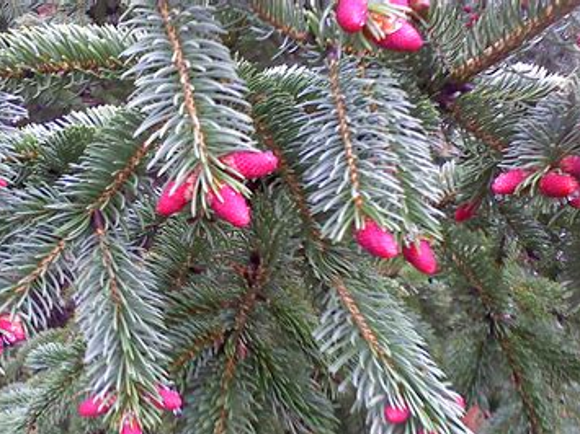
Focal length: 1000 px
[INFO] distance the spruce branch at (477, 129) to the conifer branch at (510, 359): 14.3 centimeters
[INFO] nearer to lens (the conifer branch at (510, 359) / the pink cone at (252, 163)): The pink cone
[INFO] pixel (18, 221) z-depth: 41.2 centimeters
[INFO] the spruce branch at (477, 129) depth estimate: 43.4 centimeters
